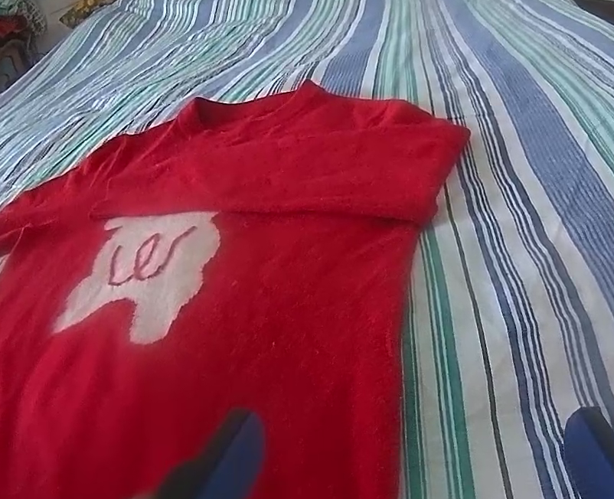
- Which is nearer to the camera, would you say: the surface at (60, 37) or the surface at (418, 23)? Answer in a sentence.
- The surface at (418, 23) is closest.
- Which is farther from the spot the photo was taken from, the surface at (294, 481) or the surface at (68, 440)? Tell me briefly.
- Probably the surface at (68, 440).
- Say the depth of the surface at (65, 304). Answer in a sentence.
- It's roughly 29.6 centimetres from the lens.
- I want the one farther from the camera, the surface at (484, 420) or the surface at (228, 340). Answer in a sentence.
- My answer is the surface at (228, 340).
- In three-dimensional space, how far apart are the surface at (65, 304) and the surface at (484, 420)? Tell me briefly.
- Roughly 27.3 centimetres.
